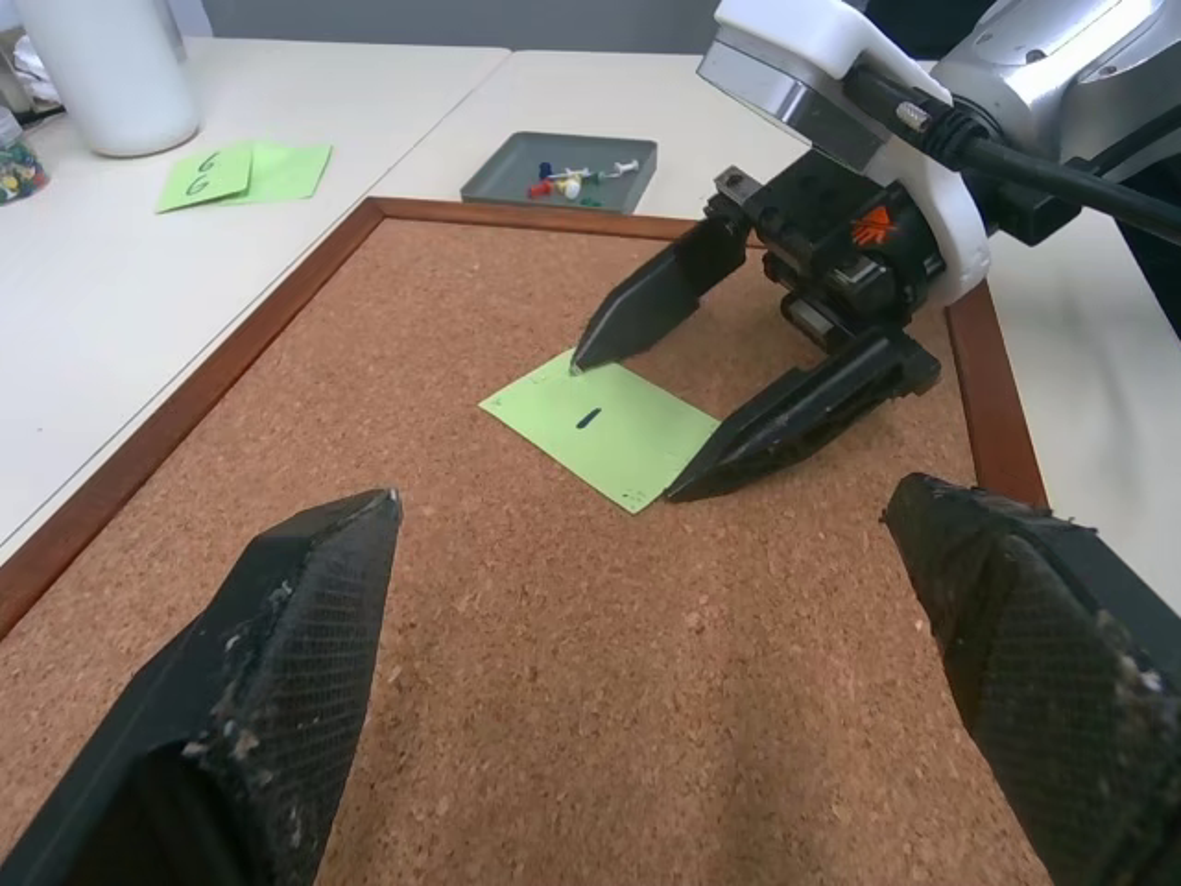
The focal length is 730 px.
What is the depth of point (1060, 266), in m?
0.321
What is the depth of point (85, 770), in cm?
5.6
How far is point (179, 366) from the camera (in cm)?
29.4
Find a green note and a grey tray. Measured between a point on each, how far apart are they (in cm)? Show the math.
Green note: at (620, 432), depth ≈ 24.1 cm
Grey tray: at (506, 179), depth ≈ 40.7 cm
Gap across the image ≈ 15.7 cm
Depth gap = 40.7 − 24.1 = 16.6 cm
Total distance = √(gap across the image² + depth gap²) = √(15.7² + 16.6²) = 22.8 cm
